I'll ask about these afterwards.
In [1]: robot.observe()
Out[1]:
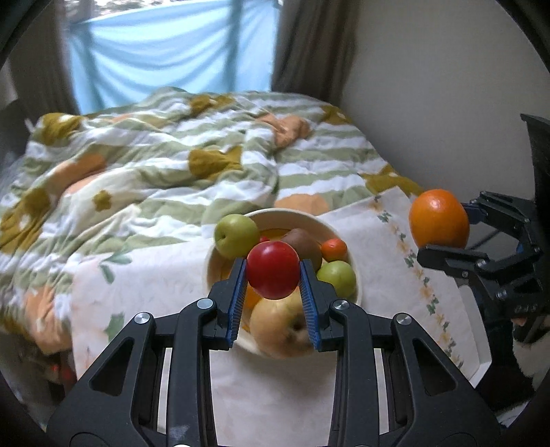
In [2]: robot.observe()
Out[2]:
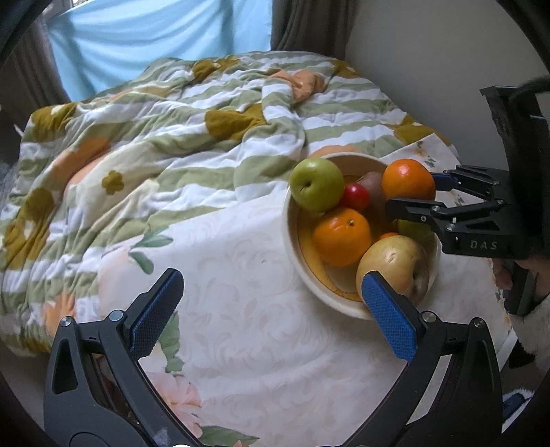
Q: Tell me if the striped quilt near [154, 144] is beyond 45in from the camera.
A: No.
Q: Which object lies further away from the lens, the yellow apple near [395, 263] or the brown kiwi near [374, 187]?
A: The brown kiwi.
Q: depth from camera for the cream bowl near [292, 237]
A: About 8.0in.
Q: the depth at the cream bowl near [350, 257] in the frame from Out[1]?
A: About 10.7in.
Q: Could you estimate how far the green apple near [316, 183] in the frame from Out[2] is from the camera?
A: About 7.3in.
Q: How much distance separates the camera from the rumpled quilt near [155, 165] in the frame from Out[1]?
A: About 22.8in.
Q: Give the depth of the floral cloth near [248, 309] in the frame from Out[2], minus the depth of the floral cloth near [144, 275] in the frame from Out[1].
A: -2.1in.
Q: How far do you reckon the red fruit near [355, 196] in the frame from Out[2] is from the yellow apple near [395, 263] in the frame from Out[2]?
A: About 3.4in.
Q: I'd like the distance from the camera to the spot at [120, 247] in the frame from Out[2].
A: About 8.7in.
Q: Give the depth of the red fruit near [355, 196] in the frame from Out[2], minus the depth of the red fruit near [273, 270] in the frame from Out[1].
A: 3.8in.
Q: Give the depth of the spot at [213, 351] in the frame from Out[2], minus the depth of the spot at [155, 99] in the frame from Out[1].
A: -26.5in.
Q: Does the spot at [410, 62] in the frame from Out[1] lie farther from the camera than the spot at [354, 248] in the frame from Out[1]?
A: Yes.
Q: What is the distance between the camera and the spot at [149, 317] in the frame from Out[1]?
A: About 2.6in.
